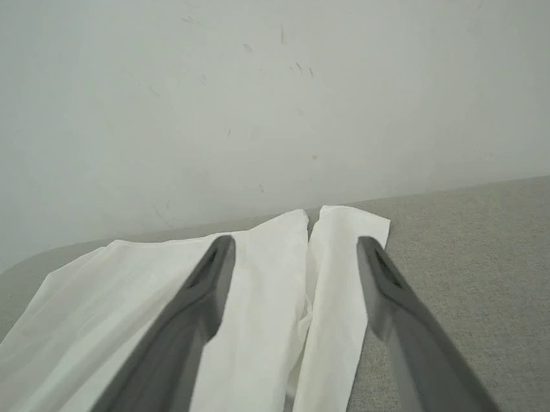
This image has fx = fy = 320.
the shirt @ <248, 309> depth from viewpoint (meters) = 0.301
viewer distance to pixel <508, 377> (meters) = 0.192
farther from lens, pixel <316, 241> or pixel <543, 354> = pixel <316, 241>
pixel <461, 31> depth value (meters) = 0.455
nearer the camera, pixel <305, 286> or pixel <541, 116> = pixel <305, 286>
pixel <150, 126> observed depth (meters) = 0.647
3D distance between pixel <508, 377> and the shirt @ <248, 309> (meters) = 0.207
